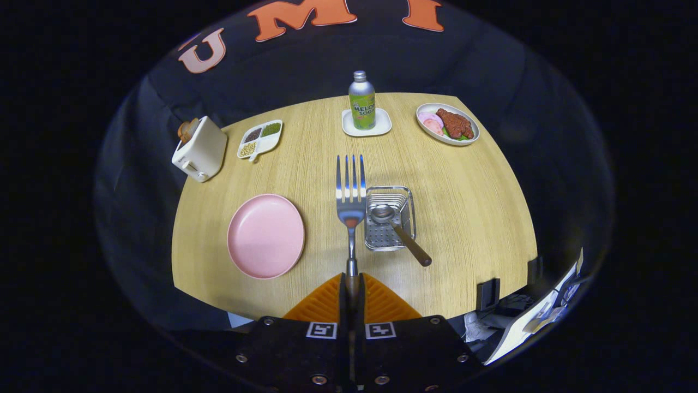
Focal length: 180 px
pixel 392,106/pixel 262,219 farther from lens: pixel 392,106
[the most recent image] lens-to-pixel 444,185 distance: 349 millimetres
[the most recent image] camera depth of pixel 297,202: 384 millimetres
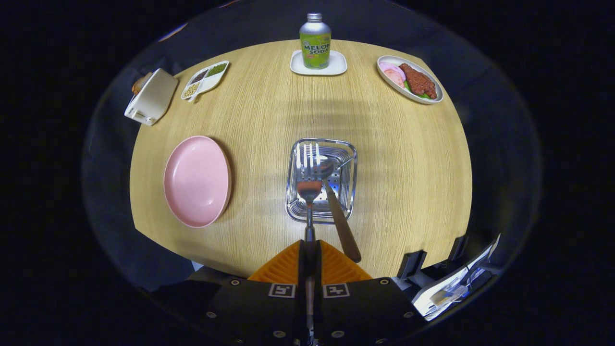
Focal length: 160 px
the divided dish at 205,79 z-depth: 283 millimetres
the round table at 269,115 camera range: 278 millimetres
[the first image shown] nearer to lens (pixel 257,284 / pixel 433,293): pixel 433,293
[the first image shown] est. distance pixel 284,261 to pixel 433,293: 299 millimetres
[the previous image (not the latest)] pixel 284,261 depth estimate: 324 millimetres
